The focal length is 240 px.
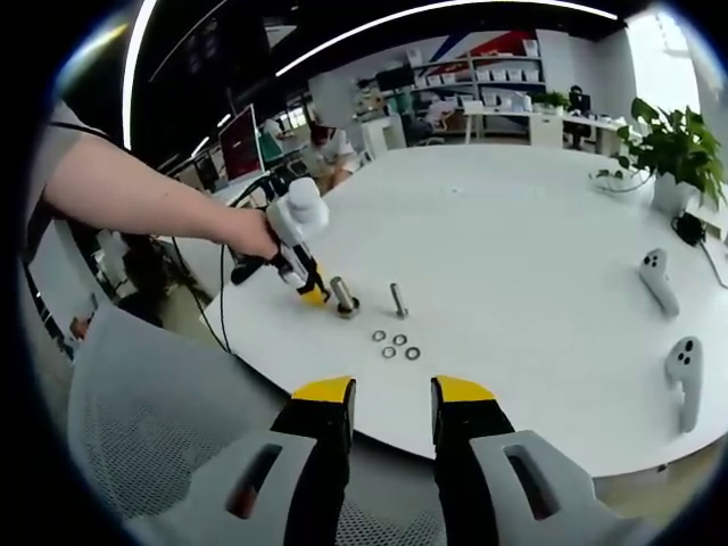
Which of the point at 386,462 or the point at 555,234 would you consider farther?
the point at 555,234

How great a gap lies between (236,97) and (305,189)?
219.72 inches

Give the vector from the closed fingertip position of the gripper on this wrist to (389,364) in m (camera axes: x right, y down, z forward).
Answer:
(-0.001, 0.058, 0.157)

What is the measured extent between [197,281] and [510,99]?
4413 millimetres

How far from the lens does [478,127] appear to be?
4.130 meters

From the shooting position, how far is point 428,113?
4.241 meters

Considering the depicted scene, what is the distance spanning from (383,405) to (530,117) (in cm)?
320.2

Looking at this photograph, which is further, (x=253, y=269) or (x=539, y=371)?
(x=253, y=269)

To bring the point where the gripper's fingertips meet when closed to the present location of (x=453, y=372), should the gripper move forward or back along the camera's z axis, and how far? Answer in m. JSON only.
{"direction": "forward", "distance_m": 0.126}

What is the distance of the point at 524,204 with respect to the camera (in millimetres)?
486

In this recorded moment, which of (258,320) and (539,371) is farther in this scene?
(258,320)

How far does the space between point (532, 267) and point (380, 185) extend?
1.918 feet

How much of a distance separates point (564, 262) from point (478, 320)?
0.202 metres

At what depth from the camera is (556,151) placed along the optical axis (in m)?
0.761

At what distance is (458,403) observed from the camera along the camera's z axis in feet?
0.270

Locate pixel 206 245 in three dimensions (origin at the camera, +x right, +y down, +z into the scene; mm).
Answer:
(-1560, -253, 1717)

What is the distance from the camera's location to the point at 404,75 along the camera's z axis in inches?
125.34

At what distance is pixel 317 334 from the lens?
0.352 m

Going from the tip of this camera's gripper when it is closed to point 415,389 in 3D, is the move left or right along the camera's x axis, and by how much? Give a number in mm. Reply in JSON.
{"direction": "right", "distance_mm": 28}

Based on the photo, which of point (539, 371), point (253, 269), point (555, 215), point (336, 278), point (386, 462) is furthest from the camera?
point (253, 269)

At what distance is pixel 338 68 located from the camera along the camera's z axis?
12.866 feet

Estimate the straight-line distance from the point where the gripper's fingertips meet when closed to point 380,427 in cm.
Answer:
14.9

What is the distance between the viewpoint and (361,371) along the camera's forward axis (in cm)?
28.7

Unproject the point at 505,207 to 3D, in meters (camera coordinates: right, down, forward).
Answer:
(0.288, -0.153, 0.492)

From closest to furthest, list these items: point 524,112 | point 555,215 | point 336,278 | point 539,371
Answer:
point 539,371
point 336,278
point 555,215
point 524,112

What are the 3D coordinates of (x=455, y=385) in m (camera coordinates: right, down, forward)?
(0.033, 0.049, 0.095)

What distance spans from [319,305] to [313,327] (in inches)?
1.79
